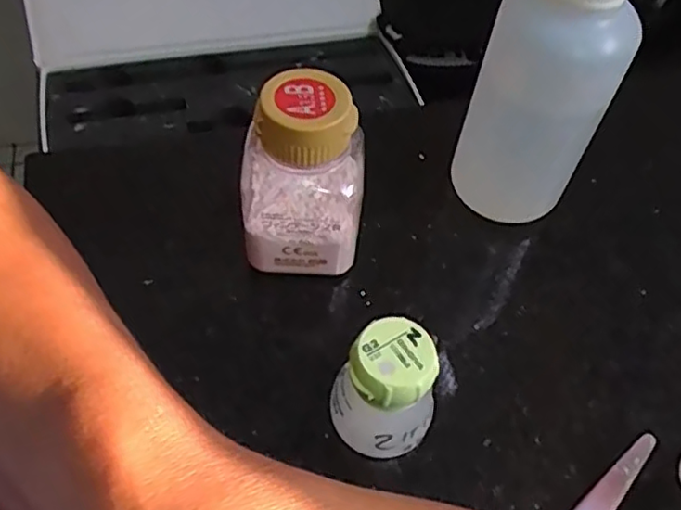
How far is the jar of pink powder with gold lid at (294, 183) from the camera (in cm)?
22.2
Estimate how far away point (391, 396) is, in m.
0.182
